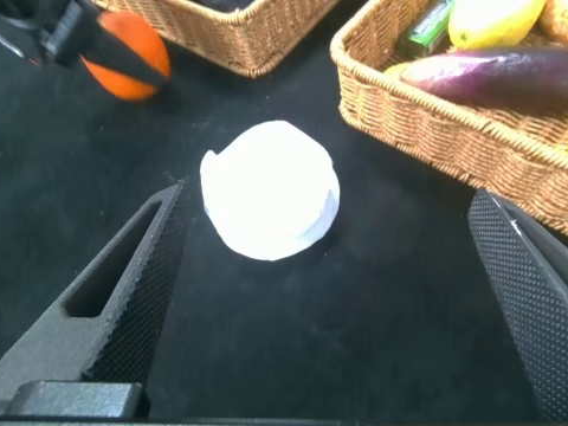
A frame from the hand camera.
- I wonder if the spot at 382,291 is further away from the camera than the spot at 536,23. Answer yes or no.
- No.
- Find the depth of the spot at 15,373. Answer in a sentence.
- From where the picture was taken, the spot at 15,373 is about 7 centimeters away.
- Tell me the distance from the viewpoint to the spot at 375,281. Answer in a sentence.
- Measured from the camera, the spot at 375,281 is 27 centimeters away.
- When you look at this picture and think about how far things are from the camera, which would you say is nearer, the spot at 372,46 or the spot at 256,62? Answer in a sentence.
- Checking the spot at 372,46 against the spot at 256,62, the one with less depth is the spot at 372,46.
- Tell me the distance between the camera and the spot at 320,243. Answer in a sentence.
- The camera sees the spot at 320,243 at a depth of 29 centimeters.
